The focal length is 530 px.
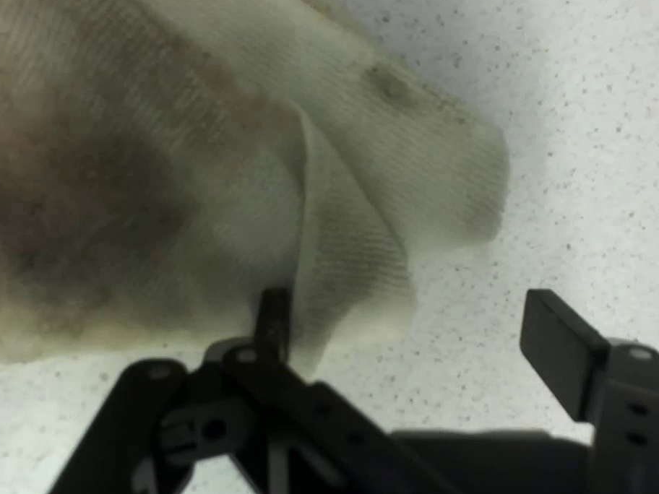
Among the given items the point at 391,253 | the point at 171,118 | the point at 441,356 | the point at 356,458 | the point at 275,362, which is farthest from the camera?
the point at 441,356

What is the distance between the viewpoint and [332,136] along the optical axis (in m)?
0.162

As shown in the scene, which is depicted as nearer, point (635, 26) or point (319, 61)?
point (319, 61)

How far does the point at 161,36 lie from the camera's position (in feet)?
0.462

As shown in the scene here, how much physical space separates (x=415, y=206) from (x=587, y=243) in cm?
9.1

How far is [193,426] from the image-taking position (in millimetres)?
112

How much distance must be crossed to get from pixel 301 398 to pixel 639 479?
0.174 ft

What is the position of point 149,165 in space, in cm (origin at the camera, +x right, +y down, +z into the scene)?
(-5.0, -2.3, 14.5)

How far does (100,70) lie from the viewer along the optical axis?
0.447 ft

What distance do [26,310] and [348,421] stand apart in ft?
0.316

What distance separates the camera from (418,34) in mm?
183

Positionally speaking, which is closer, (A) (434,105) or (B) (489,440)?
(B) (489,440)

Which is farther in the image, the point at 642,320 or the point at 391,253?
the point at 642,320

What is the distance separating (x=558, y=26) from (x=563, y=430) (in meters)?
0.163

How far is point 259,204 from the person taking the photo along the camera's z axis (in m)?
0.154

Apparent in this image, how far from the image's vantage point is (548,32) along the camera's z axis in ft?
0.663

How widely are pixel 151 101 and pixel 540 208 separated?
0.149 meters

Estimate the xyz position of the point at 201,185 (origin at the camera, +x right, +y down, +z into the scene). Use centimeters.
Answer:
(-3.7, -1.8, 15.0)

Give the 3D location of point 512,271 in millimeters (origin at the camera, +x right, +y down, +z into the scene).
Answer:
(71, 10, 209)

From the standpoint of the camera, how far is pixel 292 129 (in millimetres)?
157

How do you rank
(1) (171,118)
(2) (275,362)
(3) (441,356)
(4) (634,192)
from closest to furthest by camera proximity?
1. (2) (275,362)
2. (1) (171,118)
3. (3) (441,356)
4. (4) (634,192)

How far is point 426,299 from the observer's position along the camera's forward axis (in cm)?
19.6

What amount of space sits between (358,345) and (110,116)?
0.352ft
